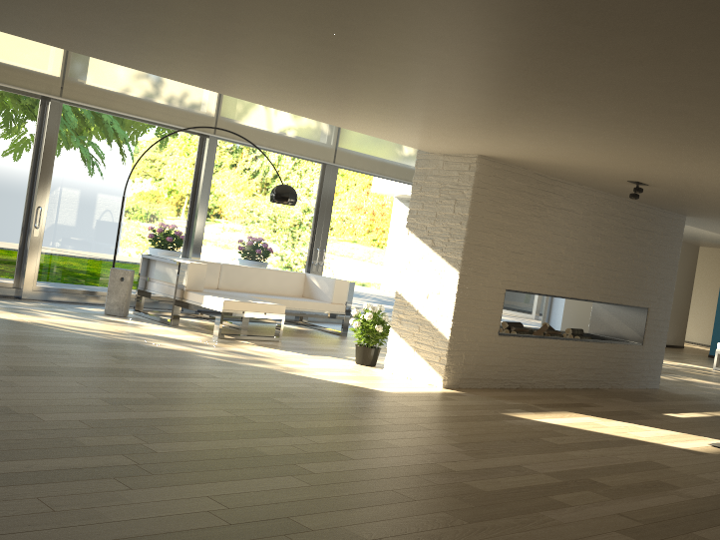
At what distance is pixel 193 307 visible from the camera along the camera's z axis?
8669mm

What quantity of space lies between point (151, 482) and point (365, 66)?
2.29m

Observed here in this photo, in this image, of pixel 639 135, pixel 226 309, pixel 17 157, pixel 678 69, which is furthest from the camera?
pixel 17 157

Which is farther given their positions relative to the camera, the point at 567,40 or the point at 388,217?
the point at 388,217

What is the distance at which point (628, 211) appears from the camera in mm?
8996

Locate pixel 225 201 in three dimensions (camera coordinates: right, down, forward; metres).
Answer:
(-1.60, -0.82, 10.54)

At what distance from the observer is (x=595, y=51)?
3527mm

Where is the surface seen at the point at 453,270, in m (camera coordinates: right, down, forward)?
(0.77, 0.00, 7.35)

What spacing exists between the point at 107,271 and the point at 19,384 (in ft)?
16.0

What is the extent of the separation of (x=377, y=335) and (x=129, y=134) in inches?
150

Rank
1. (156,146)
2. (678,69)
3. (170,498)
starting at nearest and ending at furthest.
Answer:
(170,498)
(678,69)
(156,146)

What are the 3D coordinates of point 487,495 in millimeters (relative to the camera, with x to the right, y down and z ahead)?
(585, 1037, 4072)

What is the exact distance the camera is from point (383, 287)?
12.5 meters

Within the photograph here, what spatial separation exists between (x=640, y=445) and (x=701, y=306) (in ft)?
53.9

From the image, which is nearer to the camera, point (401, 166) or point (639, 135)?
point (639, 135)

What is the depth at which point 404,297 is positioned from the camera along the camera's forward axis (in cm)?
772

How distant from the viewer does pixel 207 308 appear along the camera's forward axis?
850cm

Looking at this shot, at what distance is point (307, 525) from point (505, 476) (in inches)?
61.7

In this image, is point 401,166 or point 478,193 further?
point 401,166

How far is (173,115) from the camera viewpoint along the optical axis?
983cm

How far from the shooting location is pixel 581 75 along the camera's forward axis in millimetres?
3968

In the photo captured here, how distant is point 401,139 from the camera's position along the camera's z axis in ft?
23.2

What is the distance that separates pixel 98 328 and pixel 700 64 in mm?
5765
